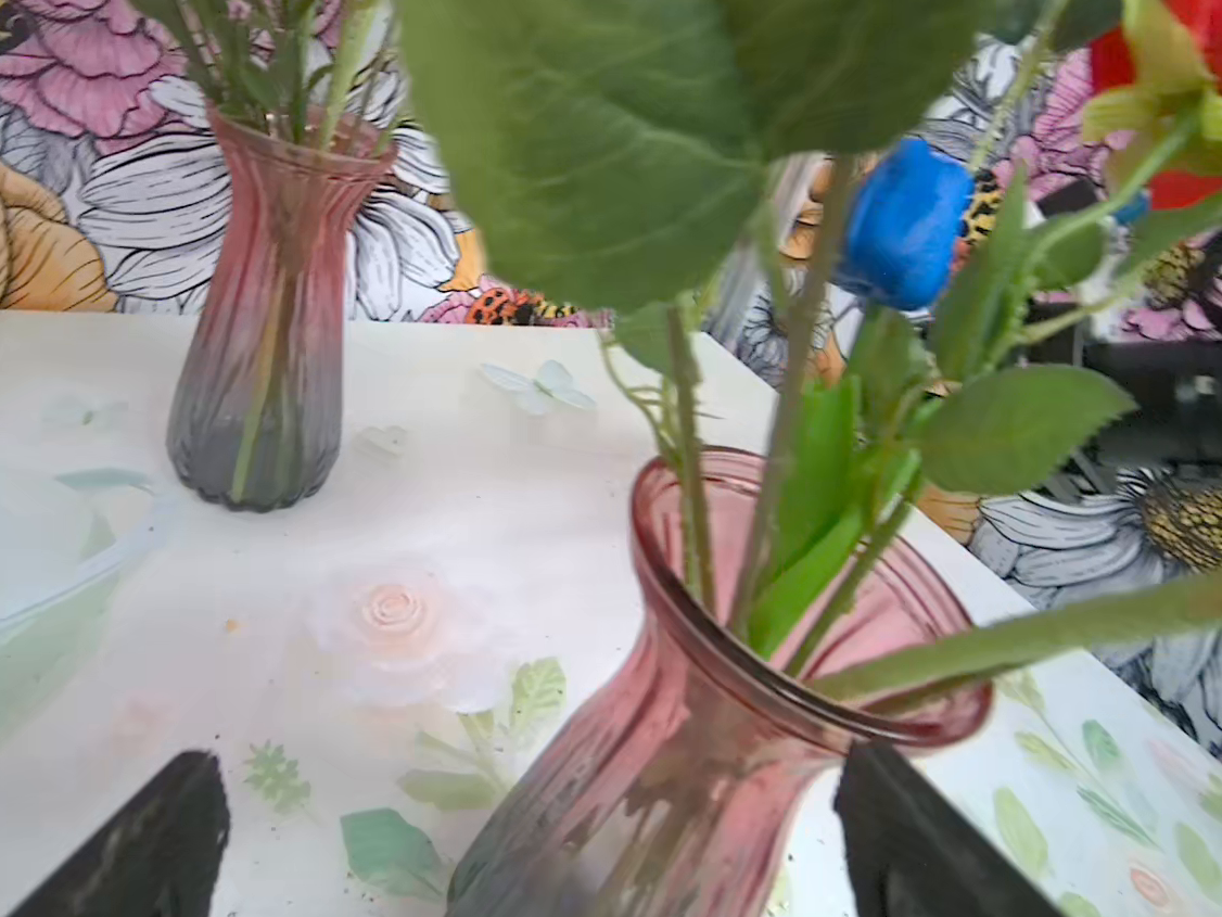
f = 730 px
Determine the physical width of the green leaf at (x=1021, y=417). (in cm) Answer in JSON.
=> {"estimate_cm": 2.8}
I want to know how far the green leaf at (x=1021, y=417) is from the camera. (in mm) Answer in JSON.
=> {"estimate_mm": 180}
